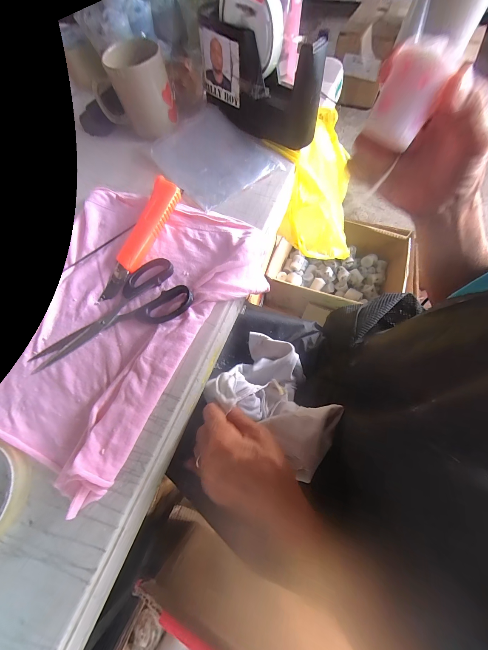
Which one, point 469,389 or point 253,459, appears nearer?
point 469,389

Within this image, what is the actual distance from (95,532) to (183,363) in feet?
0.497

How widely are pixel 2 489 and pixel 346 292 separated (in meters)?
0.804

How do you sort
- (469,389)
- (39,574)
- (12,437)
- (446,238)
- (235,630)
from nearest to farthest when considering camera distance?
(469,389), (39,574), (12,437), (446,238), (235,630)

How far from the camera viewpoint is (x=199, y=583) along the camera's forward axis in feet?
1.137

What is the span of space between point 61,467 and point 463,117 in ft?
1.293

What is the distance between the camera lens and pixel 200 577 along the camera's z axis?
1.177ft

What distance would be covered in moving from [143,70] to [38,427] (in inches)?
17.23

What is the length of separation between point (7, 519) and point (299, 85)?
529 millimetres

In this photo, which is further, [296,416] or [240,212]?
[240,212]

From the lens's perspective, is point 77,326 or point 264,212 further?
point 264,212

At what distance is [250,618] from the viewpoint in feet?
1.081

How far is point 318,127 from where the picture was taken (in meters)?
0.353

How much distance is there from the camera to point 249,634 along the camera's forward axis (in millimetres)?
305

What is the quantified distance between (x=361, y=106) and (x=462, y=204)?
1832mm

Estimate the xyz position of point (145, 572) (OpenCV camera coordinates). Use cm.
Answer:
(-20.8, 52.3, 50.7)

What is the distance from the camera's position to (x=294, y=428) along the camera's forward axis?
26.7cm

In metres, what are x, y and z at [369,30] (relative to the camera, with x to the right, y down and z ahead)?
(0.636, -1.493, 1.216)

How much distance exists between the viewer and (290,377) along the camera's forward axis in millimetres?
367

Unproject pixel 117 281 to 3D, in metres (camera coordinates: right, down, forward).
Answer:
(-0.144, -0.050, 0.274)

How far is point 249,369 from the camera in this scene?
14.46 inches

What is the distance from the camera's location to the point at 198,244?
0.953 feet

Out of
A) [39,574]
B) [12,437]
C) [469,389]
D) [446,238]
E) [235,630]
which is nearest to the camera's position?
[469,389]
